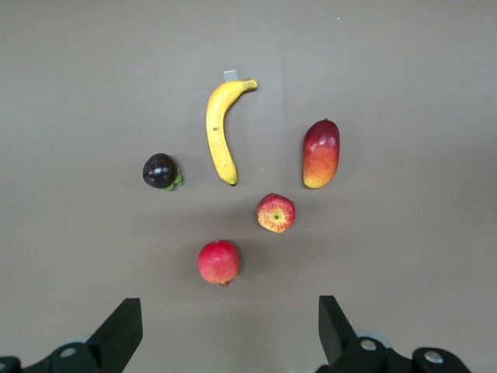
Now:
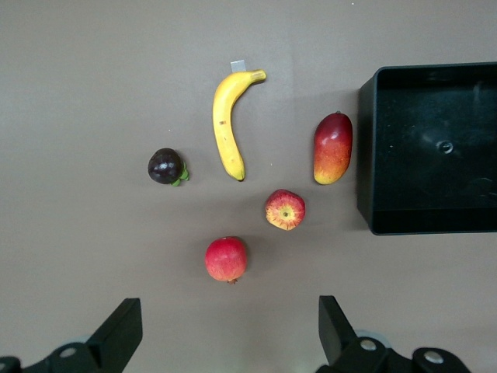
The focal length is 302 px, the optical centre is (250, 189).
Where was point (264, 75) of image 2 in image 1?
[255, 84]
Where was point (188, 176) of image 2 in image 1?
[181, 180]
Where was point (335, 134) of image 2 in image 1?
[323, 140]
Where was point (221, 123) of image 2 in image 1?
[214, 129]
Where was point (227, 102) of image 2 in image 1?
[219, 110]
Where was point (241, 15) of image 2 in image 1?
[233, 28]
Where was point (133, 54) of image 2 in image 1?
[130, 63]
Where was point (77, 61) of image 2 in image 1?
[74, 69]
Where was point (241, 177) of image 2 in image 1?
[234, 182]
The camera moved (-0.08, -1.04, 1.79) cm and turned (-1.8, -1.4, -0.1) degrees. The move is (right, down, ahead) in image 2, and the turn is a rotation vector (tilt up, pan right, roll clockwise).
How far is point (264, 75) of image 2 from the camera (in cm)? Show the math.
Same point in image 1: (255, 84)
Lens distortion: small
With the camera's turn undone = (255, 84) rotated by (1.8, 1.4, 0.1) degrees = (263, 73)
Shift in y = 73 - 75 = -2 px, too small to triangulate
Depth by eye ≈ 50.2 cm
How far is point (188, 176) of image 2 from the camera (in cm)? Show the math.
Same point in image 1: (181, 180)
Lens distortion: small
With the camera's turn undone = (181, 180) rotated by (1.8, 1.4, 0.1) degrees = (189, 170)
Shift in y = 170 - 176 = -6 px, too small to triangulate
Depth by eye ≈ 55.2 cm
